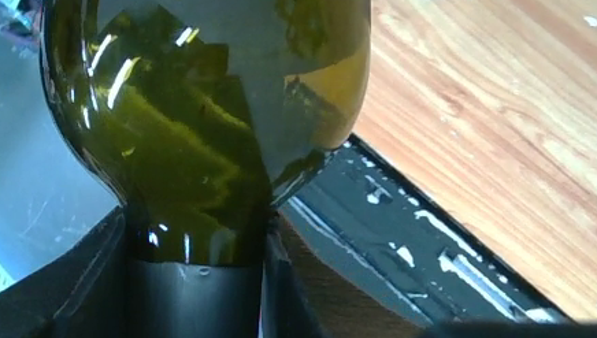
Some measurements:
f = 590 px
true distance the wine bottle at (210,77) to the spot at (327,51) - 25mm
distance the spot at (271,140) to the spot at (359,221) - 314mm
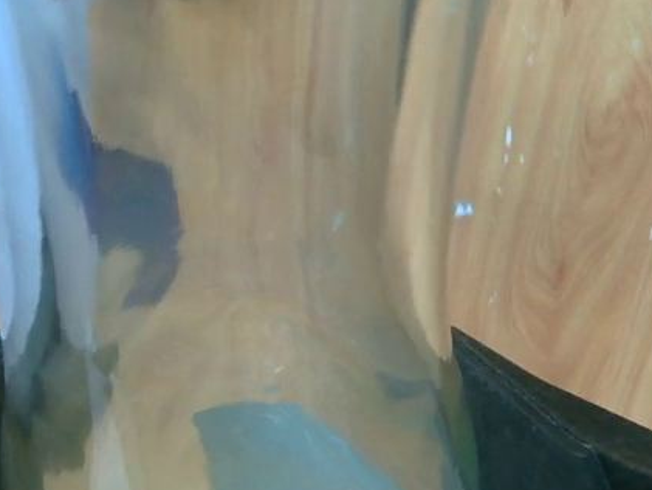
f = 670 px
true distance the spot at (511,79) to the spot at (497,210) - 65mm
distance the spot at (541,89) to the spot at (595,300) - 103mm
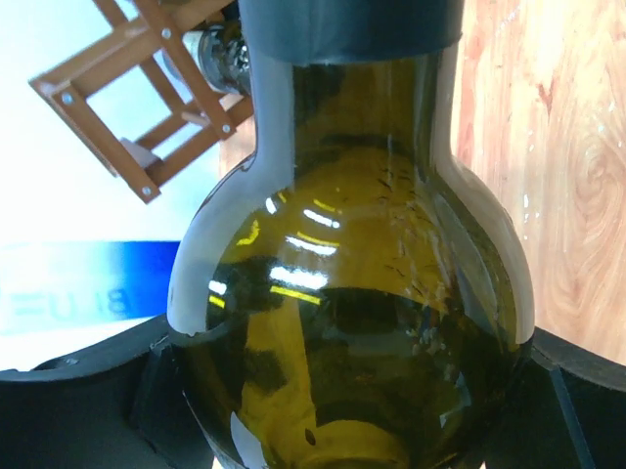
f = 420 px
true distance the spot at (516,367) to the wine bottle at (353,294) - 40mm
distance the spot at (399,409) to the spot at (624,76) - 277mm
